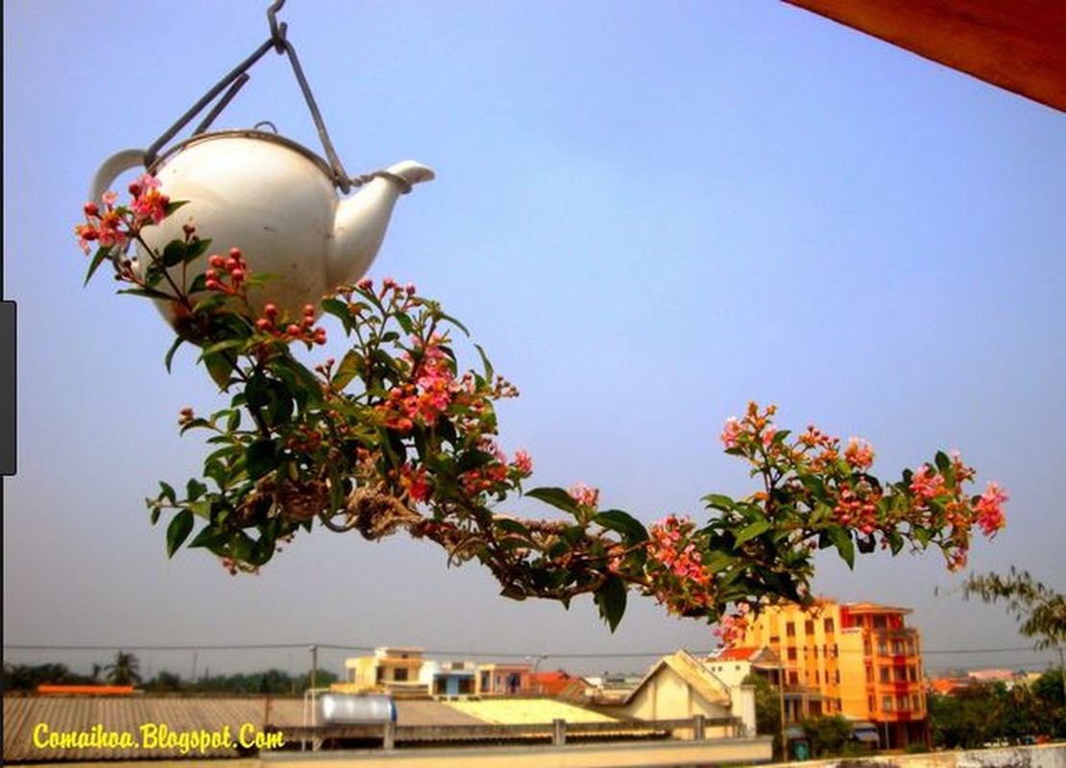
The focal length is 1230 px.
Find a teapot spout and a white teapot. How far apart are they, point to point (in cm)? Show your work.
Teapot spout: pixel (369, 221), depth ≈ 83.2 cm
White teapot: pixel (271, 210), depth ≈ 80.7 cm
Offset across the image ≈ 6.1 cm
Depth offset = 83.2 − 80.7 = 2.5 cm
Total distance = √(offset across the image² + depth offset²) = √(6.1² + 2.5²) = 6.6 cm
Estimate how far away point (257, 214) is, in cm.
80.5
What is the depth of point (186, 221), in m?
0.800
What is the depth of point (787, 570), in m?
0.852
